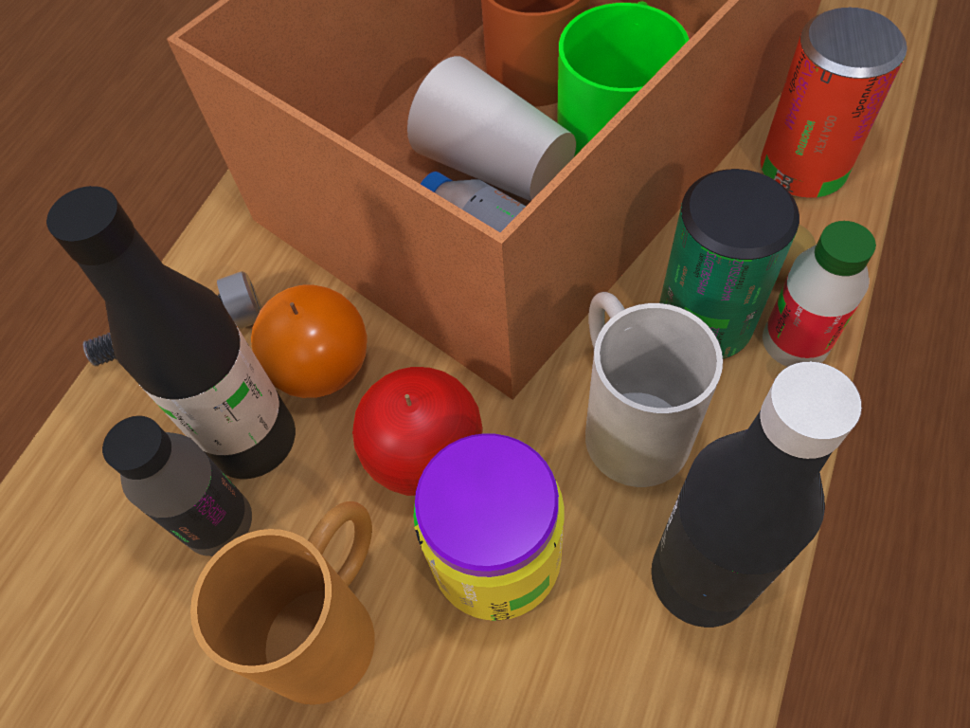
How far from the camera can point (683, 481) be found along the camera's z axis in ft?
1.682

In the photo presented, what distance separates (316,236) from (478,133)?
136 millimetres

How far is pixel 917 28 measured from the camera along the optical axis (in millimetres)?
699

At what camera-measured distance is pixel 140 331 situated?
39.2 cm

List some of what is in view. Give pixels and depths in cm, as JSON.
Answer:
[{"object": "jar", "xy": [491, 525], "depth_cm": 40.0}]

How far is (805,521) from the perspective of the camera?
0.337 m

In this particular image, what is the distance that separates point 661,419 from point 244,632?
0.252m

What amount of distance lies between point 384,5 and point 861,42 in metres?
0.339

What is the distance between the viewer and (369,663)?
470mm

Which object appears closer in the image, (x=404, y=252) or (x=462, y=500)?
(x=462, y=500)

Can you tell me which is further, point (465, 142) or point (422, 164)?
point (422, 164)

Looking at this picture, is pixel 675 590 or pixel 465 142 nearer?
pixel 675 590

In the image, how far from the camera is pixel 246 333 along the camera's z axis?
0.588 metres

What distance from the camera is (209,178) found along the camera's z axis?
1746 mm

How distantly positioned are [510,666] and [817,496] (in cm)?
21.4

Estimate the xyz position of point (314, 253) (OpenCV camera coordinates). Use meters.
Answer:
(-0.126, -0.082, 0.601)

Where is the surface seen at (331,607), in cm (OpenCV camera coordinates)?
(-7.2, 11.3, 37.8)

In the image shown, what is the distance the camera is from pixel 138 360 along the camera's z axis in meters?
0.405
